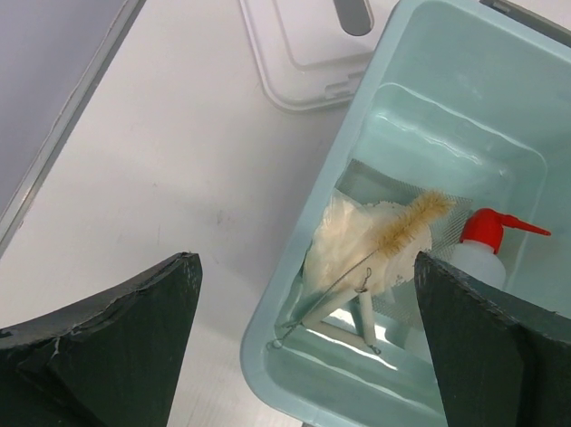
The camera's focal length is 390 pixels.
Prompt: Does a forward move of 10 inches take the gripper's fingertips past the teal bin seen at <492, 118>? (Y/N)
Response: Y

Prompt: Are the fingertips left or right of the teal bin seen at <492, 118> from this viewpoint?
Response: left

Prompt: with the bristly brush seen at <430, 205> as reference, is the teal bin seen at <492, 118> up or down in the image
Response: up

